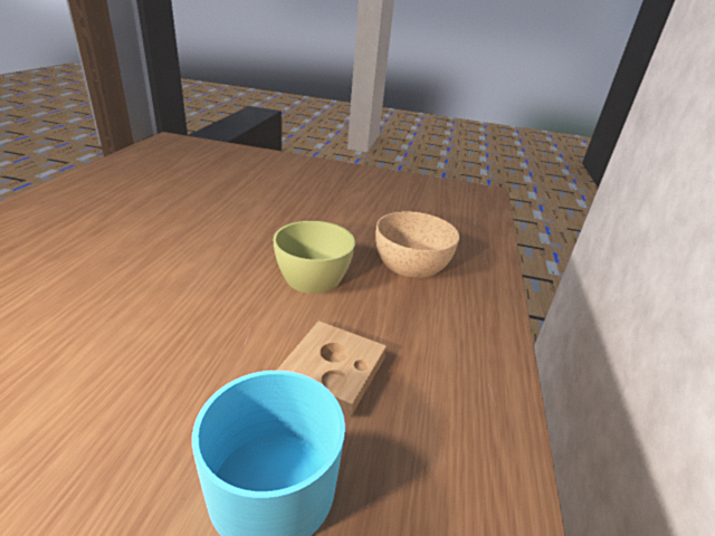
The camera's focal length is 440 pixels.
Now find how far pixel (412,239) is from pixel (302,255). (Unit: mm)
237
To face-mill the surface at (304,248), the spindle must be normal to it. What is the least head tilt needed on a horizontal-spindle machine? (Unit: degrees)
18
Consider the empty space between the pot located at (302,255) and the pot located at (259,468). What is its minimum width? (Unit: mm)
251
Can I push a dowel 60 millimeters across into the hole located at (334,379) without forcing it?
No.
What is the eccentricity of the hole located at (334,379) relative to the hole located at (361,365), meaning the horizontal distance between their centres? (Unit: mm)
44
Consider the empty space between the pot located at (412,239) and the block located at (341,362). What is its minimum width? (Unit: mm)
199
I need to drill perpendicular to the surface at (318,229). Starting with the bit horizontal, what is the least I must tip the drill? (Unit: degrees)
6
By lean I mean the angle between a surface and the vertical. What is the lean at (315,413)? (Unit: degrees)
2
